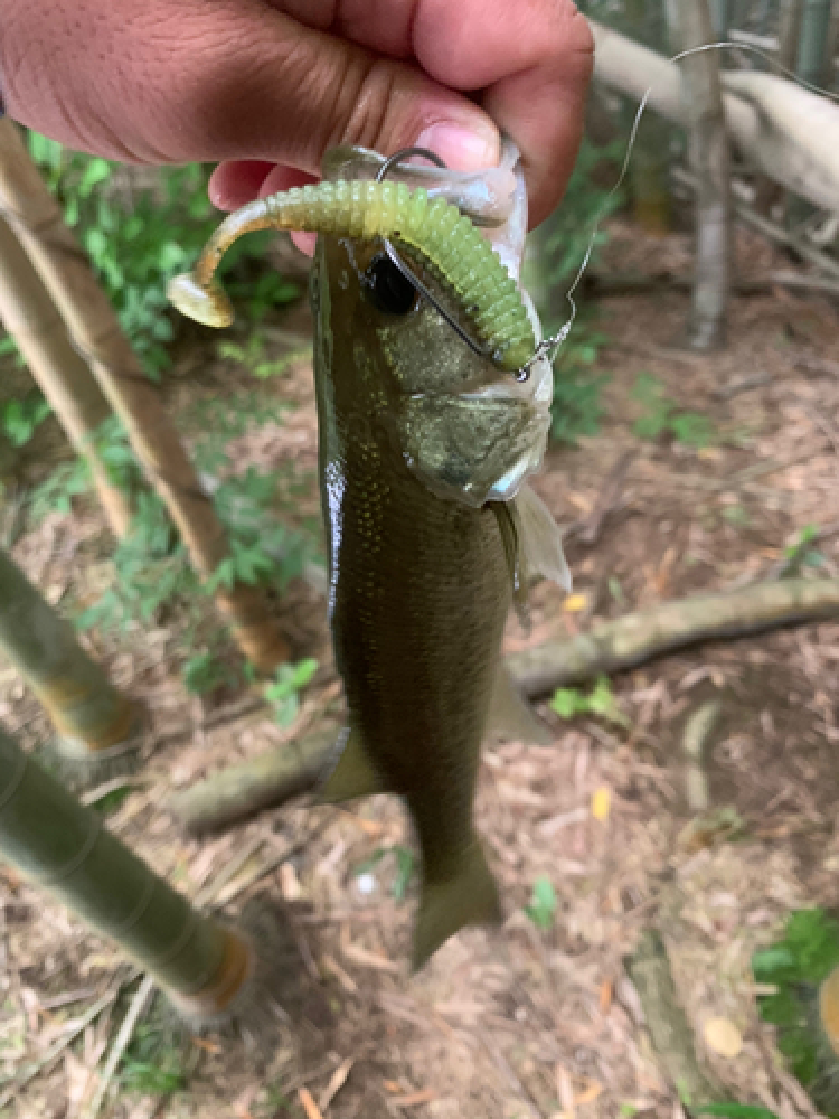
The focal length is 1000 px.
Query: what's the real distance the fish at (419, 486) to the fishing lure at (379, 222)
Tell me briefly.
Result: Somewhere around 66 mm.
Query: Estimate the fishing lure's real width, not how big it looks in the image. Tell me briefly.
Result: About 16 mm.
Query: What would you say the width of the fish at (419, 486) is? Tell me briefly.
Result: 50 mm
